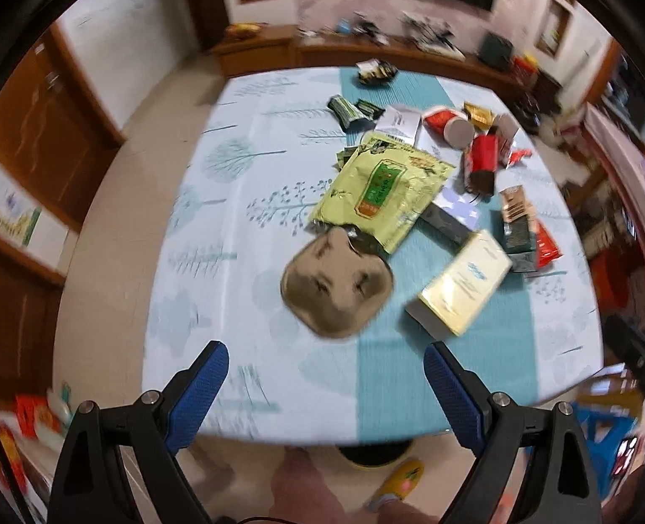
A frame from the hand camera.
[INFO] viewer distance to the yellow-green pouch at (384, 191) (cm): 26.0
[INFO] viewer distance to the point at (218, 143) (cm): 36.2
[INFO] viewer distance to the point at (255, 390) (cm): 22.4
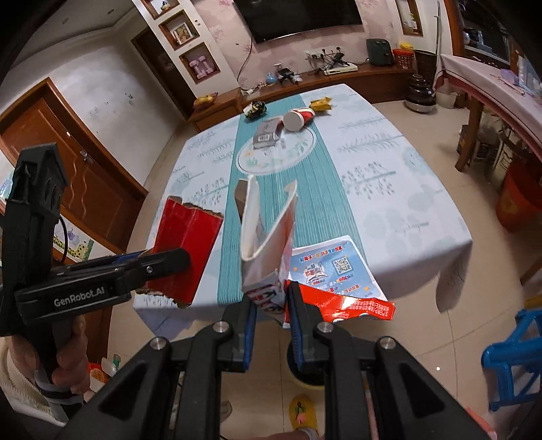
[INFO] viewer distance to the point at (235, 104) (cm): 149.0
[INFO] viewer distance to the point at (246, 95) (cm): 169.1
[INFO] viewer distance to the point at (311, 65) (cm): 156.2
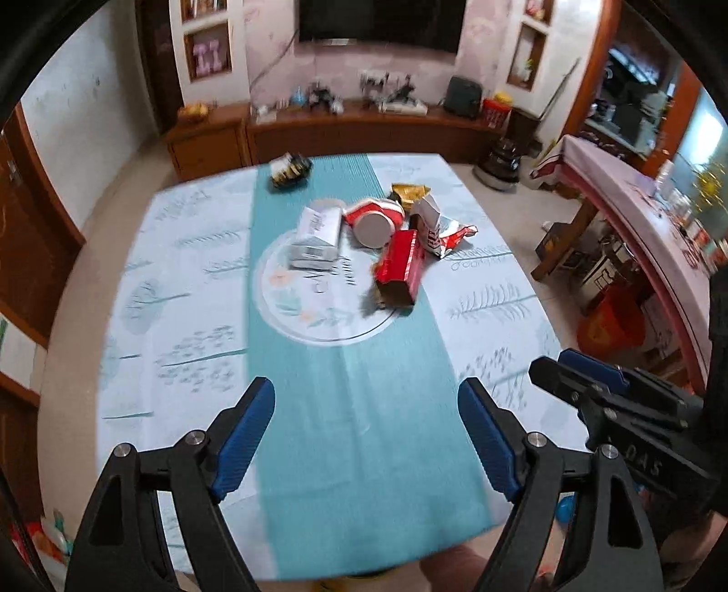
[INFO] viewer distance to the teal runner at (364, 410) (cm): 27.4
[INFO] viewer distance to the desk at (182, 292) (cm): 33.3
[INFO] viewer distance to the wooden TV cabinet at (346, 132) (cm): 146.4
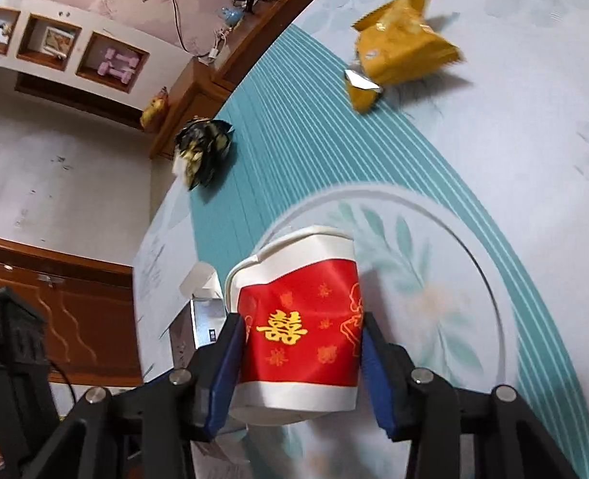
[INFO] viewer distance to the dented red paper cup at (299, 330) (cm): 10.7
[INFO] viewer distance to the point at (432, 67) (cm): 12.5
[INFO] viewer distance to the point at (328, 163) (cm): 18.9
